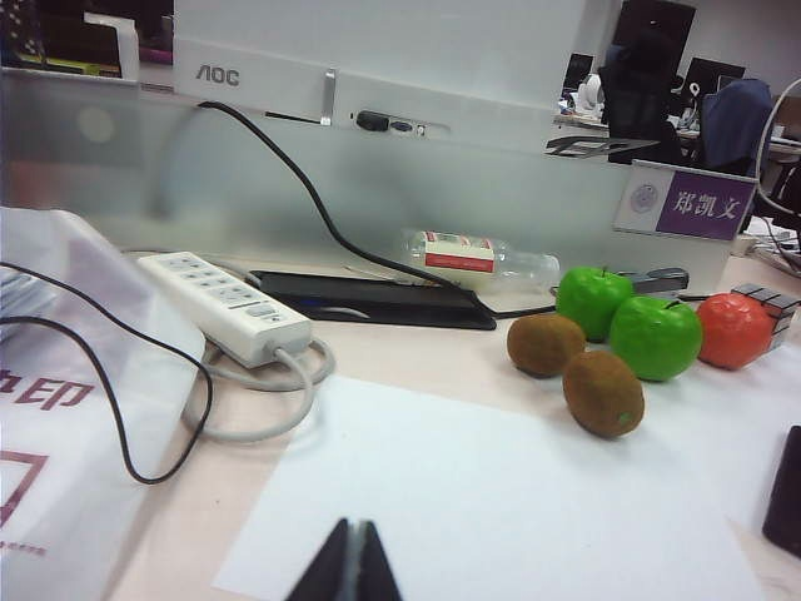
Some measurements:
Working left-to-right across the frame, which of the plastic bottle at <479, 263> and the power strip at <243, 319> gets handled last, the plastic bottle at <479, 263> or the power strip at <243, 319>?
the plastic bottle

Going sideways from the right border of the picture to the power strip at <243, 319>, would the path cross the plastic bottle at <479, 263>'s horizontal position?
yes

